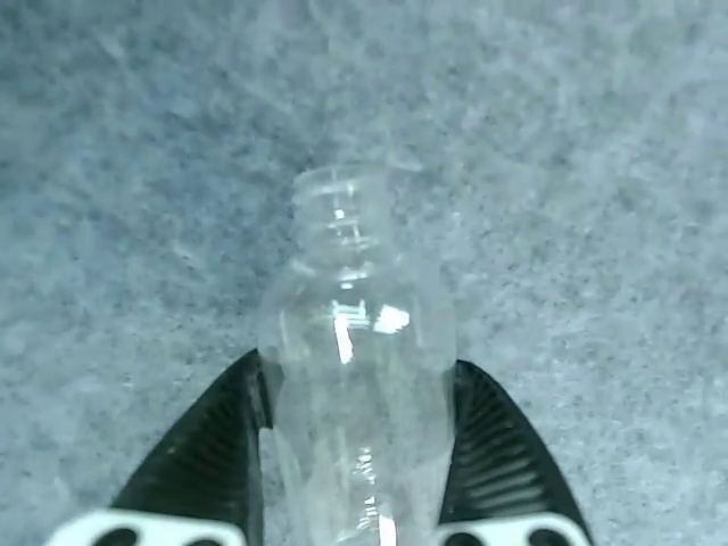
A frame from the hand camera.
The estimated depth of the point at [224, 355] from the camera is 5.3 inches.
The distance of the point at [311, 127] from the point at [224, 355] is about 2.4 inches.
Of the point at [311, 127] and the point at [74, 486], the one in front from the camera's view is the point at [311, 127].
